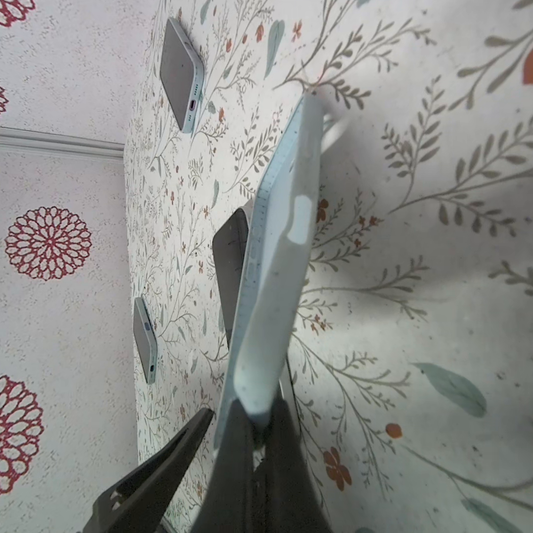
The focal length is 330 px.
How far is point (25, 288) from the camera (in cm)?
71.5
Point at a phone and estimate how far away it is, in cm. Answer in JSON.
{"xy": [145, 338], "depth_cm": 54.5}
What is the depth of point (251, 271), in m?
0.200
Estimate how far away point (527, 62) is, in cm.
9.7
